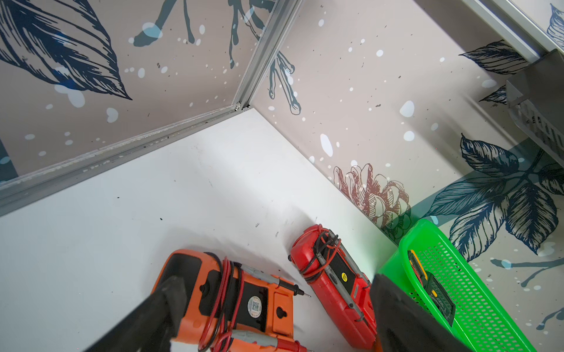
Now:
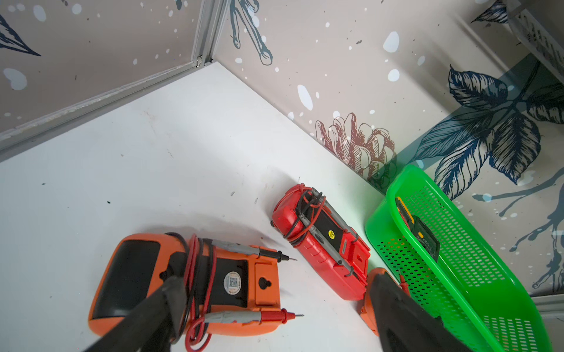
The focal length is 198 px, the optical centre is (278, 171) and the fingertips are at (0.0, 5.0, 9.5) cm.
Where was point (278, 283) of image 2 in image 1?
[292, 315]
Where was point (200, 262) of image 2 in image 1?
[230, 282]
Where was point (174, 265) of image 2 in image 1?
[211, 281]
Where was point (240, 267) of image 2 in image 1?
[261, 293]
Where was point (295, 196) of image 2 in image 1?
[313, 235]
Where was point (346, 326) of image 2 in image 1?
out of view
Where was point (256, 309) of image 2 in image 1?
[273, 335]
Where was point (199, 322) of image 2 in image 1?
[226, 336]
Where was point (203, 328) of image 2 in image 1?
[228, 342]
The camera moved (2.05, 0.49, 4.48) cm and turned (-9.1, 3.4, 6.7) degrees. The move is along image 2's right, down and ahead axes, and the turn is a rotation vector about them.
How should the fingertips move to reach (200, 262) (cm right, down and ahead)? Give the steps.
In image 1: (230, 282)
Lens distortion: small
Without the rotation = (230, 282) rotated by (9.1, -3.4, -6.7) degrees = (232, 250)
Parallax in x = 232 − 200 = 32 px
Pixels from centre = 232 − 278 = -46 px
Depth = (focal length × move right − pixels from centre × move ahead) ÷ parallax = (198 × 2.05 − (-46) × 4.48) ÷ 32 = (405.9 − (-206.08)) ÷ 32 = 611.98 ÷ 32 = 19.1 cm
Right of the camera ≈ -7.6 cm
Down from the camera ≈ 8.2 cm
Offset = (right, down, depth) − fingertips = (-7.6, 8.2, 19.1) − (0.0, 5.0, 9.5) = (-7.6, 3.2, 9.6) cm
Between the fingers? no
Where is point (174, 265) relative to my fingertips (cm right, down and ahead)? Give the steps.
In image 1: (211, 281)
Lens distortion: small
Without the rotation = (211, 281) rotated by (9.1, -3.4, -6.7) degrees = (214, 252)
Parallax in x = 214 − 174 = 40 px
Pixels from centre = 214 − 278 = -64 px
Depth = (focal length × move right − pixels from centre × move ahead) ÷ parallax = (198 × 2.05 − (-64) × 4.48) ÷ 40 = (405.9 − (-286.72)) ÷ 40 = 692.62 ÷ 40 = 17.3 cm
Right of the camera ≈ -9.1 cm
Down from the camera ≈ 7.7 cm
Offset = (right, down, depth) − fingertips = (-9.1, 7.7, 17.3) − (0.0, 5.0, 9.5) = (-9.1, 2.7, 7.8) cm
Between the fingers? no
